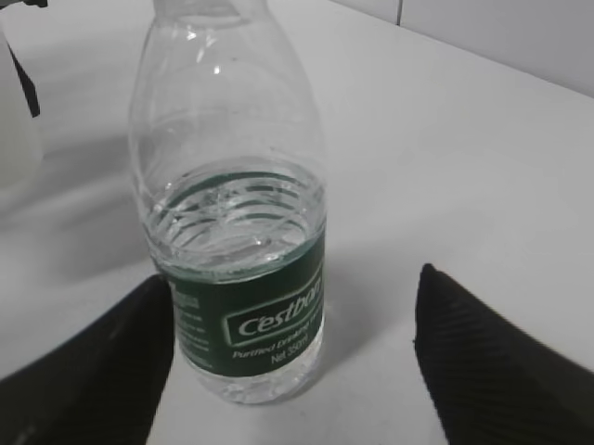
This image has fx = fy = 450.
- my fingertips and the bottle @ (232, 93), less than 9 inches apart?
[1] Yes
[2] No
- 2
